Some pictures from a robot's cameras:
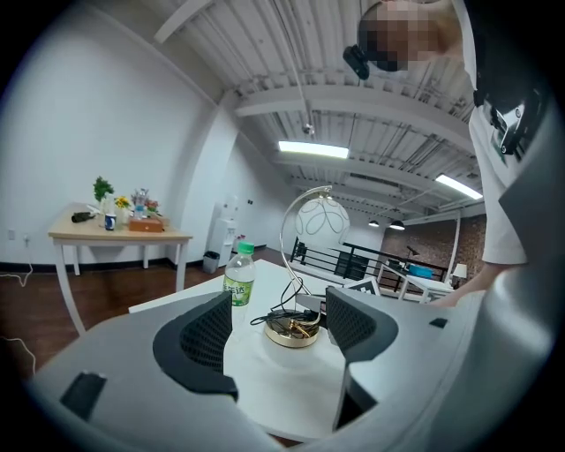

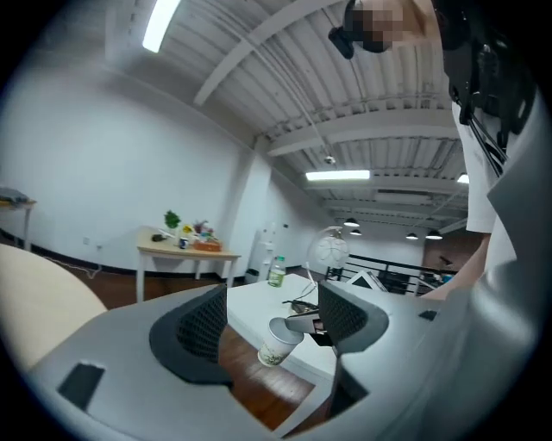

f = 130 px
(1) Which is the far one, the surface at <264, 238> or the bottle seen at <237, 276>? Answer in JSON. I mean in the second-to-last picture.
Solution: {"estimate": "surface at <264, 238>"}
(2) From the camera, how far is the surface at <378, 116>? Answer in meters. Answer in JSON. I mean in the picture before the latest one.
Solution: {"estimate_m": 1.2}
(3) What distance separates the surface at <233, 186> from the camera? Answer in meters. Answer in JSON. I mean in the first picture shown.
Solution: {"estimate_m": 2.9}
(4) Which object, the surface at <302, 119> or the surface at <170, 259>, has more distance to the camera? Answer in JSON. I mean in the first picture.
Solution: {"estimate": "surface at <302, 119>"}
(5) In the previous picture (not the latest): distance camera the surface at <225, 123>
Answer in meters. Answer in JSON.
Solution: {"estimate_m": 1.8}
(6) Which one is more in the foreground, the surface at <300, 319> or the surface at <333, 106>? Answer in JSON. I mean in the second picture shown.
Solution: {"estimate": "surface at <300, 319>"}
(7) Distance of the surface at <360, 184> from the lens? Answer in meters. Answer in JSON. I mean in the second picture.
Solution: {"estimate_m": 3.1}
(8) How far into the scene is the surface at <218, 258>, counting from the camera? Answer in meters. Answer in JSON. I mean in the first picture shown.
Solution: {"estimate_m": 2.1}
